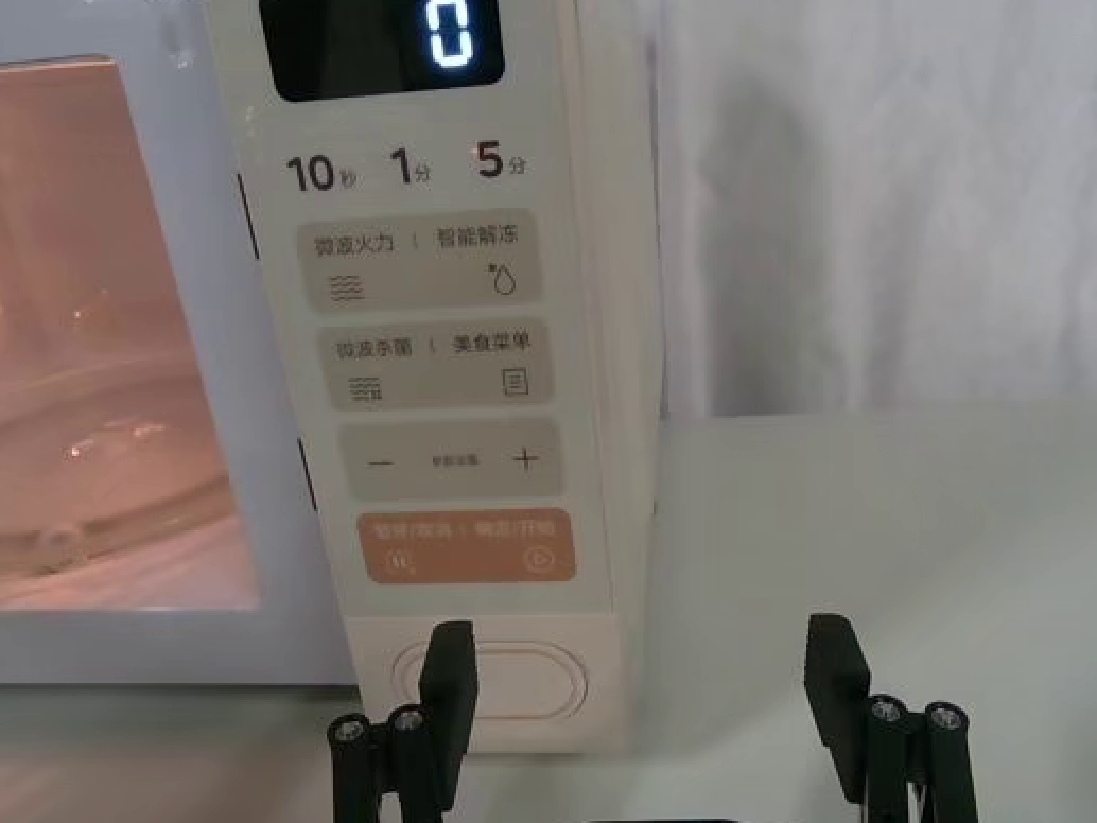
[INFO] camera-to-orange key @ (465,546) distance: 23 centimetres
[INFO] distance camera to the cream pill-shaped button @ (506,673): 24 centimetres
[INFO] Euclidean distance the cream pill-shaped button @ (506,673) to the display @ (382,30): 17 centimetres
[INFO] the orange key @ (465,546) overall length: 6 centimetres
